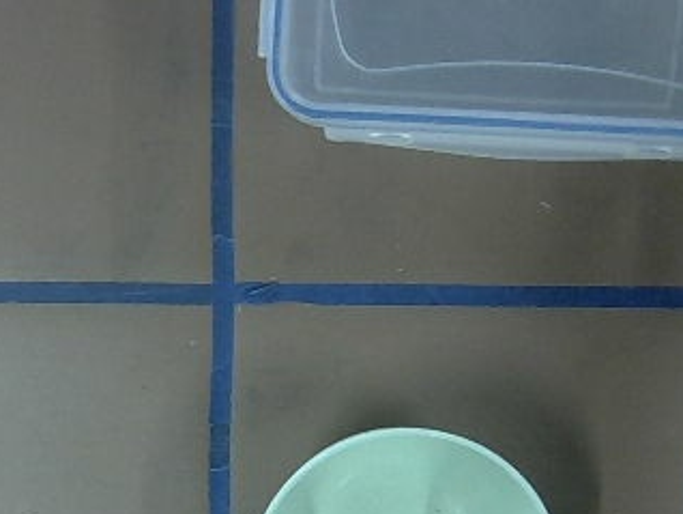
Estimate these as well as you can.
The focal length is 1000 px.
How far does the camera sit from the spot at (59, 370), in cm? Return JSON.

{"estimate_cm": 45.6}

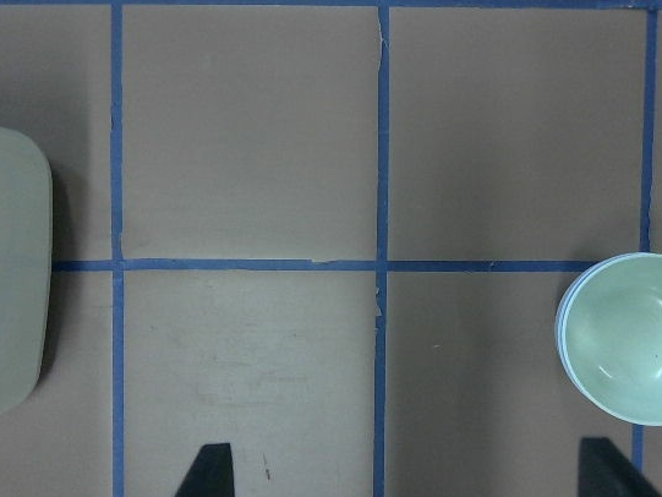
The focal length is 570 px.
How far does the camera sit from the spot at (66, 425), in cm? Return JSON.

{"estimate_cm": 53.3}

